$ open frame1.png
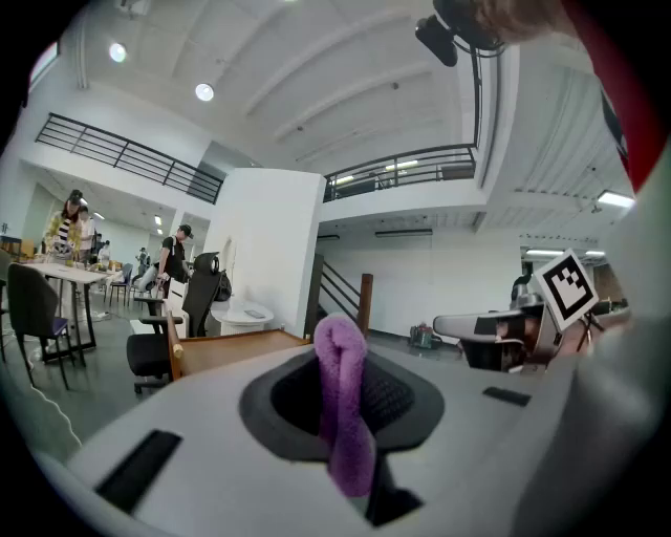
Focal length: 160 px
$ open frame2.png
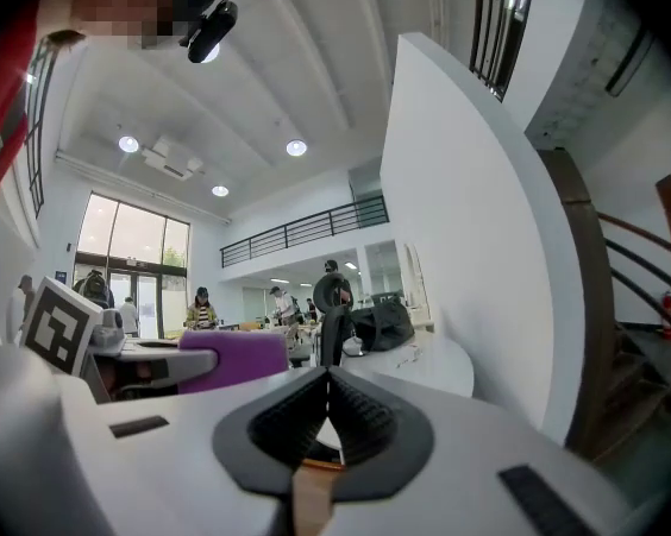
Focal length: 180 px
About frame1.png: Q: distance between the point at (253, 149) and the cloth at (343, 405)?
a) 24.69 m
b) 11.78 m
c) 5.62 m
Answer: c) 5.62 m
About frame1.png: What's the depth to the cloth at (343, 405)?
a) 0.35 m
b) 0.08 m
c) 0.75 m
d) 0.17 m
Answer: b) 0.08 m
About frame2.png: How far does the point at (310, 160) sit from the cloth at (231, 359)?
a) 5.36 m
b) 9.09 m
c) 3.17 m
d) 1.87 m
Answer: a) 5.36 m
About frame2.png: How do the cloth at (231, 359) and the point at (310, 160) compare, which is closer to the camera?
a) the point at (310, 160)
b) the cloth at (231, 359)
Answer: b) the cloth at (231, 359)
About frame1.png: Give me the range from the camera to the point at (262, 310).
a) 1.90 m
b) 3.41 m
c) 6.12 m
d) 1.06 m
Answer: d) 1.06 m
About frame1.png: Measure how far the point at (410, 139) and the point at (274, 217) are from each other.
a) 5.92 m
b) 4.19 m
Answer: b) 4.19 m
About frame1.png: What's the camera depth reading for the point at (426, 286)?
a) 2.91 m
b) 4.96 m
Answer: a) 2.91 m
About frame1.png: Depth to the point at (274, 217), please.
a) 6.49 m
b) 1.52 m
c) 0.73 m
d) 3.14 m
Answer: b) 1.52 m
